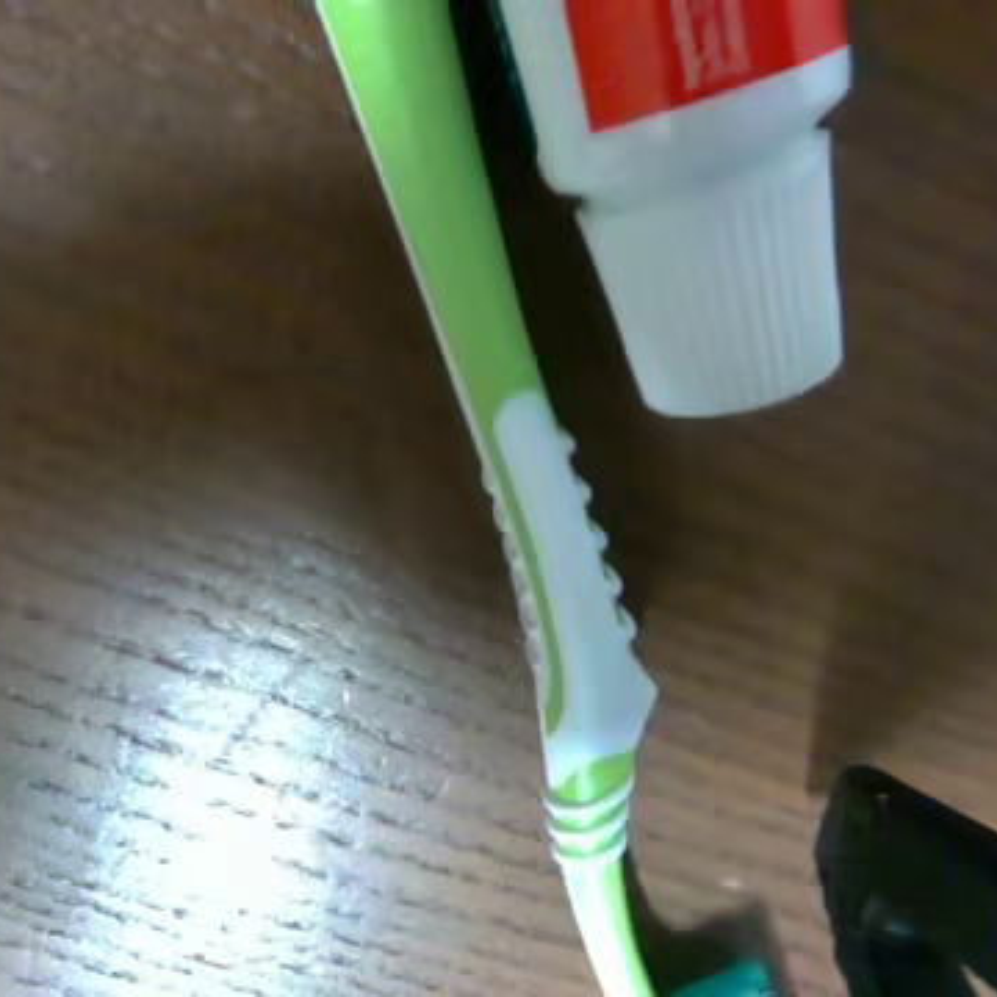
The TCP reaches the green toothbrush at x=522, y=455 after a tool-frame translation of 0.5 inches right, 1.7 inches up and 0.1 inches back.
